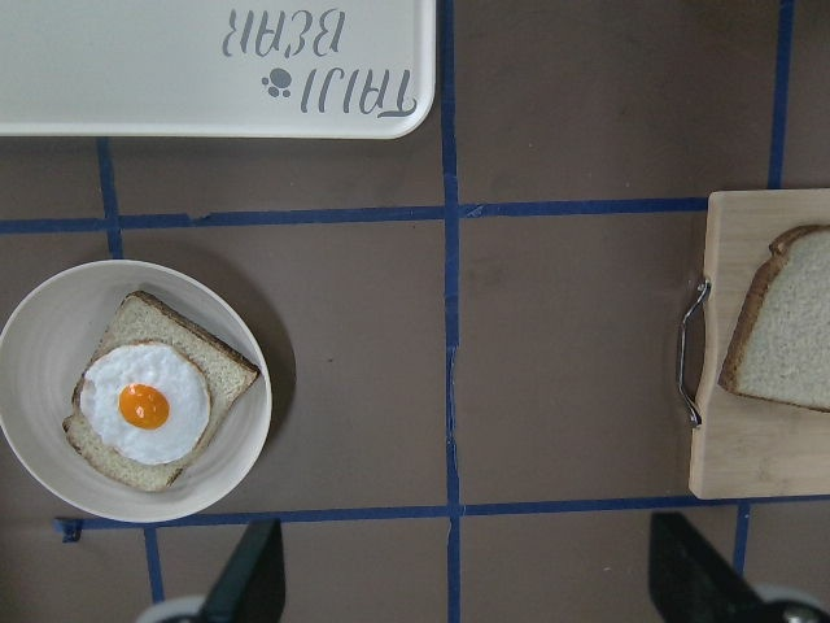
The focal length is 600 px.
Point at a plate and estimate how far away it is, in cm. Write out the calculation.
Location: (49, 336)
Edge pixels: (136, 261), (136, 521)
Apparent size = 521 - 261 = 260 px
Actual size ~ 19.7 cm
Distance = focal length * actual size / apparent size = 600 * 19.7 / 260 = 45.5 cm
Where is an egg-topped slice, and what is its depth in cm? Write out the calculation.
Location: (145, 399)
Edge pixels: (96, 360), (196, 441)
Apparent size = sqrt((196 - 96)**2 + (441 - 360)**2) = 129 px
Actual size ~ 9.1 cm
Distance = focal length * actual size / apparent size = 600 * 9.1 / 129 = 42.3 cm
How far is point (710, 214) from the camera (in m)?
0.44
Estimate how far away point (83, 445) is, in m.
0.45
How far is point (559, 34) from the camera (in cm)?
41.7
